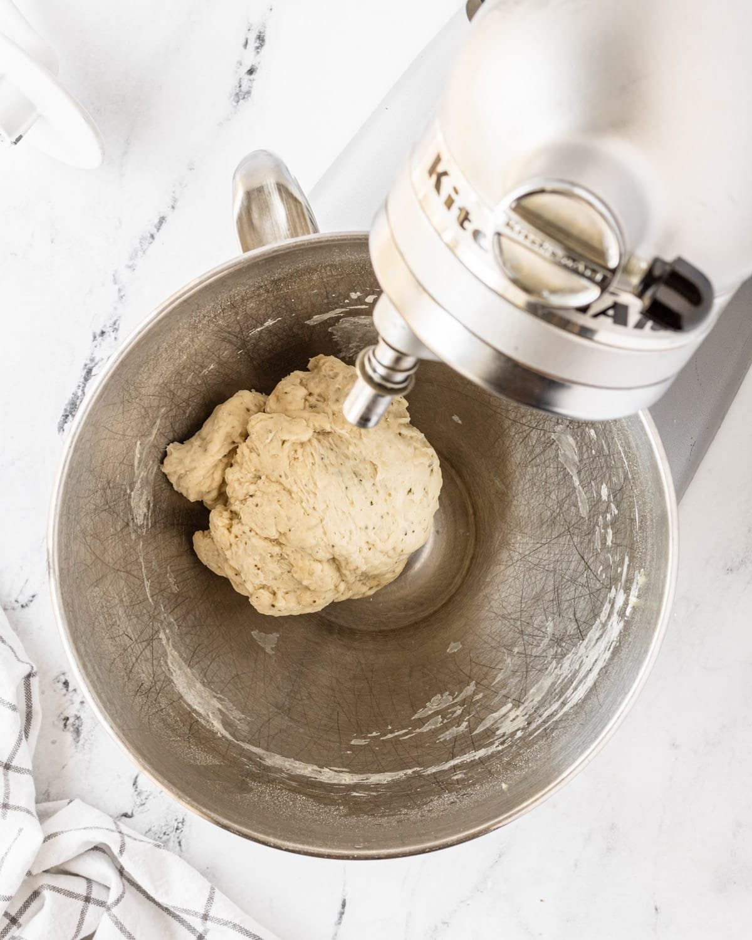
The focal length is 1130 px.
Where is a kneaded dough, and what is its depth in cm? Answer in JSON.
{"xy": [308, 492], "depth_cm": 42.7}
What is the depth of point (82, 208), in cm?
50.9
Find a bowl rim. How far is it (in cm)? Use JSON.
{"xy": [174, 786], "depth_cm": 39.2}
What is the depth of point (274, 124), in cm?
50.2
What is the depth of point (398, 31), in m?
0.50
